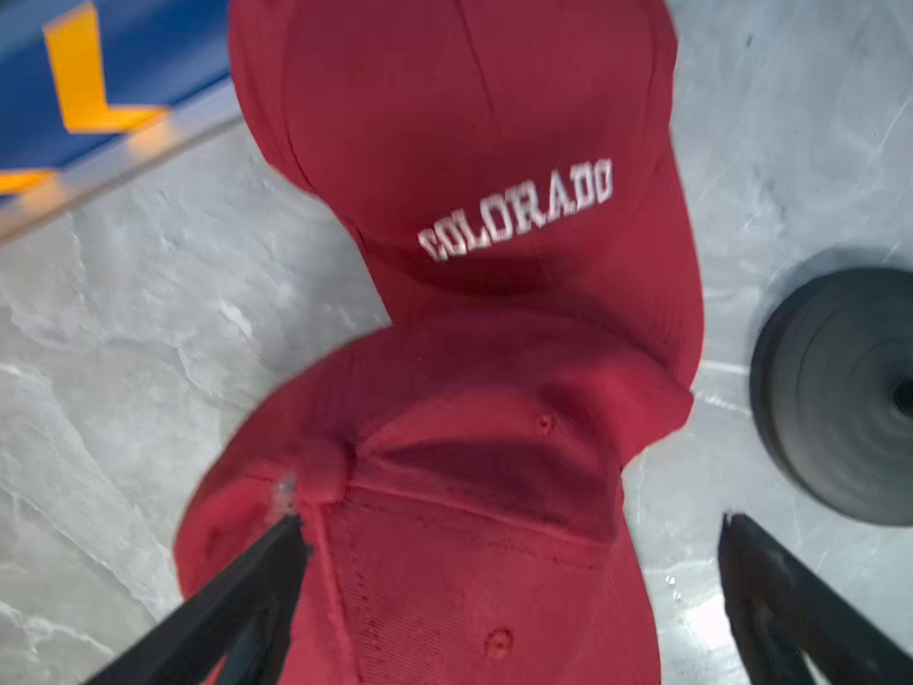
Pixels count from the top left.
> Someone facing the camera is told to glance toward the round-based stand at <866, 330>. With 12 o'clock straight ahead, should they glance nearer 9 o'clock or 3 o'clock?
9 o'clock
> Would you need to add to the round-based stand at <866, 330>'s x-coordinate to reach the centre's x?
no
